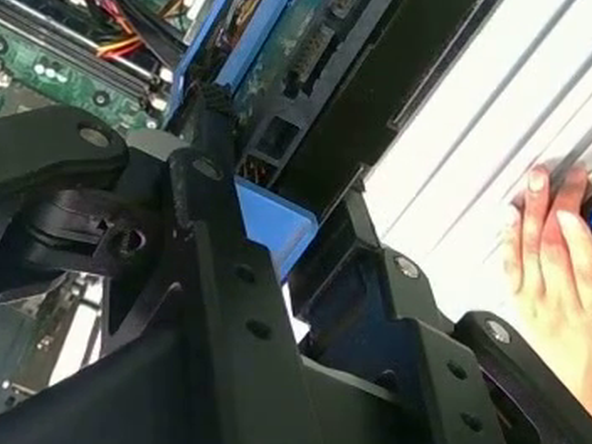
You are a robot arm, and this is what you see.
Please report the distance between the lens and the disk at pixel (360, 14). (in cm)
11.9 cm
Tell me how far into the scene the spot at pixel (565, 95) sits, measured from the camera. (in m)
0.480 m
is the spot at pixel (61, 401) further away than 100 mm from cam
No
